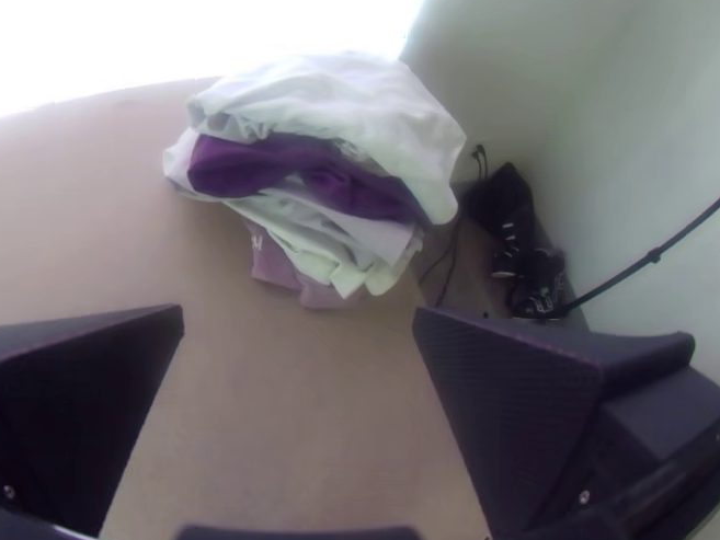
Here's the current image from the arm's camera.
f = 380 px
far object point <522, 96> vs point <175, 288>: Point <522, 96>
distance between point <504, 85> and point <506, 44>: 0.187 metres
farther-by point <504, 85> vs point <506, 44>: 0.175 metres
